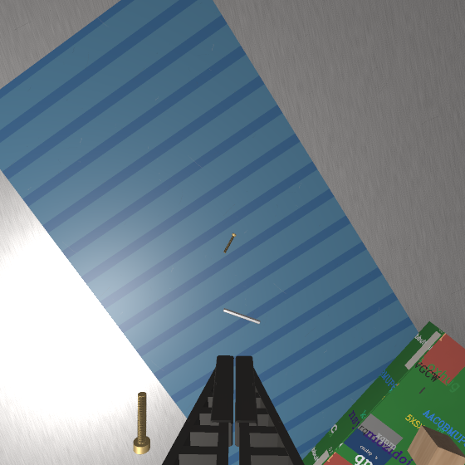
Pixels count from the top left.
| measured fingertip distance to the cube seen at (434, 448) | 33.3cm |
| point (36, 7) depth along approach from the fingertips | 25.8cm |
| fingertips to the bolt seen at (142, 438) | 33.5cm |
